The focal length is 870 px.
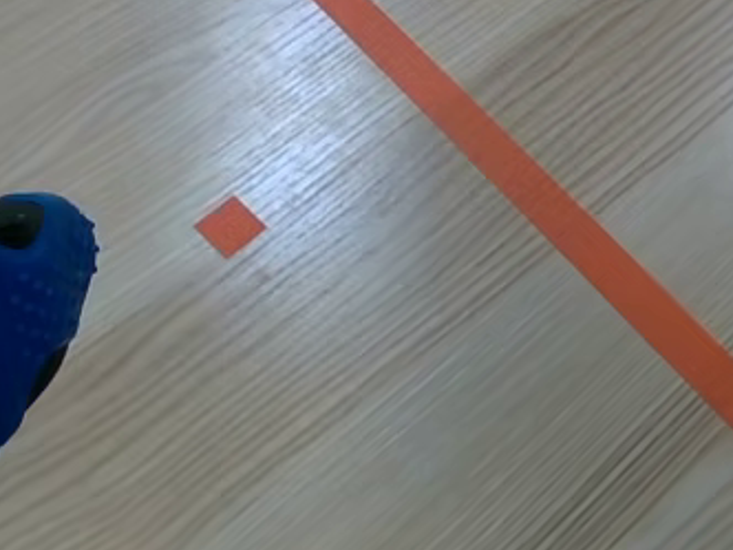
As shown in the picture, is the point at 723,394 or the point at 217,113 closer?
the point at 723,394

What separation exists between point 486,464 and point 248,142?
0.509 feet

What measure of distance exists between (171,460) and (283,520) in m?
0.044

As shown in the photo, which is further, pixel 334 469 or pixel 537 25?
pixel 537 25

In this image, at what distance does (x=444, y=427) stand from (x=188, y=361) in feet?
0.311

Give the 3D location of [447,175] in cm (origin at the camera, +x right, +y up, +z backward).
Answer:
(3.2, 4.0, -34.4)

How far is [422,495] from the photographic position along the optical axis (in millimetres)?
302

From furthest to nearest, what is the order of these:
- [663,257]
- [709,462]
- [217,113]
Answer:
[217,113], [663,257], [709,462]

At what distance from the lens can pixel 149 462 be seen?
0.307 meters

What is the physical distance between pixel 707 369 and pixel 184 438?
0.188m

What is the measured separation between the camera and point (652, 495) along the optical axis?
0.301 m

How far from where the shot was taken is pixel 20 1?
37.6 centimetres

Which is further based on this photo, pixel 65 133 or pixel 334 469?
pixel 65 133

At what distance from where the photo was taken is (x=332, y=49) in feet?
1.199

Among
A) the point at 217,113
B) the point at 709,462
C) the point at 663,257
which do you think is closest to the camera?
the point at 709,462

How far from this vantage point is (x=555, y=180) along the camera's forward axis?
0.344 m

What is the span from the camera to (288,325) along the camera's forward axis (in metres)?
0.323

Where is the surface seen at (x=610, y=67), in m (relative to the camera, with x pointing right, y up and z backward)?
(0.104, 0.089, -0.362)

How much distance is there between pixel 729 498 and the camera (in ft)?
0.987

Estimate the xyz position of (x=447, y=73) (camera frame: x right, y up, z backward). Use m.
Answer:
(0.034, 0.085, -0.361)

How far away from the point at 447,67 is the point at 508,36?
3.2 centimetres

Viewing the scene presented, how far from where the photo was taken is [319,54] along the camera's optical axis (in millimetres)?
365

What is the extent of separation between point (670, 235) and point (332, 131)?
13.9cm
